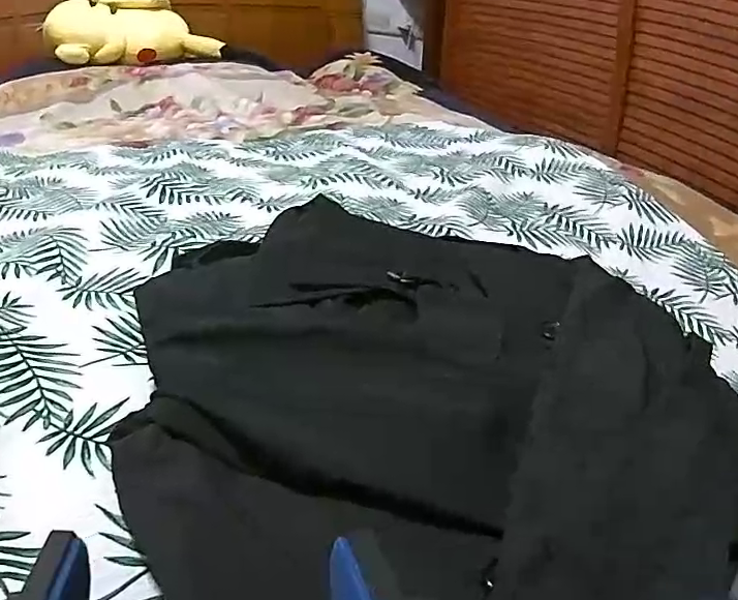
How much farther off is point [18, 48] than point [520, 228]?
27.3 in
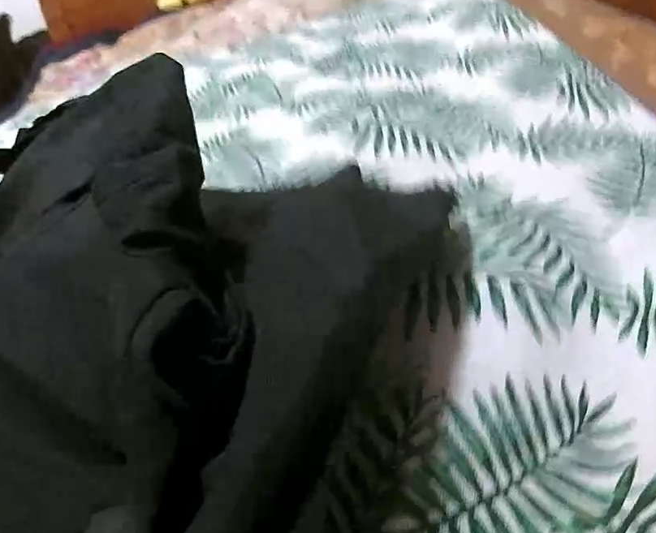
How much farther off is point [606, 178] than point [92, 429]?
6.5 in
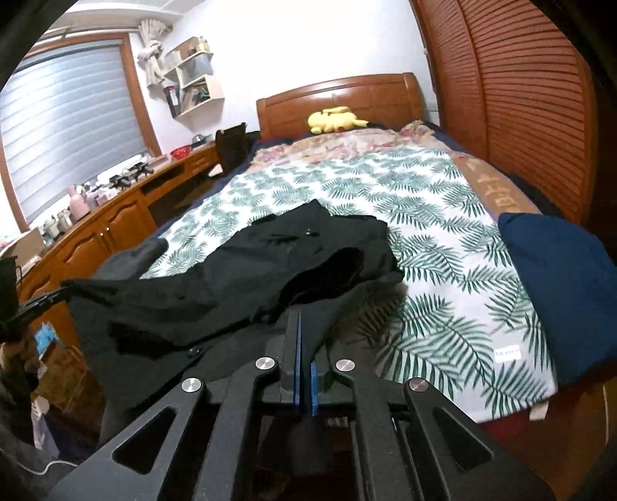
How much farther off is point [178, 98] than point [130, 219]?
22.3 in
